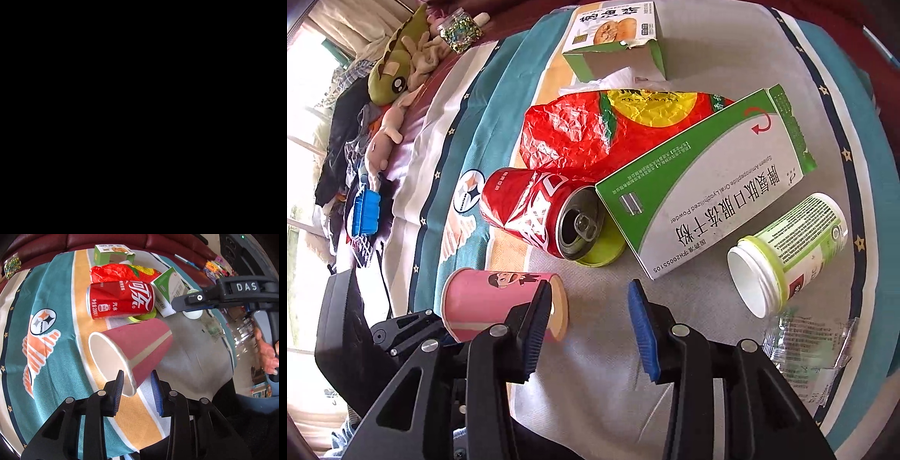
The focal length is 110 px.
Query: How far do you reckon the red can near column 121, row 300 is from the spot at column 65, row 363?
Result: 11 centimetres
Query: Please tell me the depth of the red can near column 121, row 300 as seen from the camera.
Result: 13 centimetres
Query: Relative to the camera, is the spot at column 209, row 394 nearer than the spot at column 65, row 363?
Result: No
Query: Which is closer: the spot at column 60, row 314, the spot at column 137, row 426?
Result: The spot at column 137, row 426
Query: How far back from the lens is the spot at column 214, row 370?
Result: 20 centimetres
